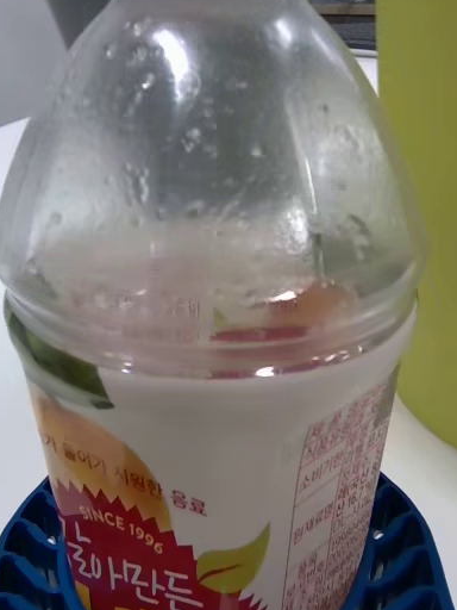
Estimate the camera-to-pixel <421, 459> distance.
10.0 inches
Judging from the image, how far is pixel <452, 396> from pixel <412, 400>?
1.3 inches
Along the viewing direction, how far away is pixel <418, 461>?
10.0 inches
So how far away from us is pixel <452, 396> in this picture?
9.5 inches
